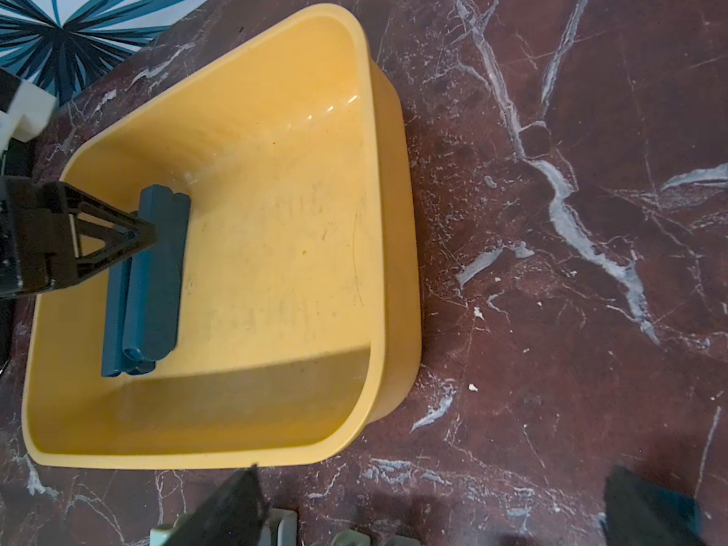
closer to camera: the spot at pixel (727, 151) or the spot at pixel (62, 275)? spot at pixel (727, 151)
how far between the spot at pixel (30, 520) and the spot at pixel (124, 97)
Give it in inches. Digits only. 17
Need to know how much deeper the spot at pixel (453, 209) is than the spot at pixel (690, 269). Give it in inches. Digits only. 3
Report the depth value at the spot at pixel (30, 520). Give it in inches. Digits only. 20
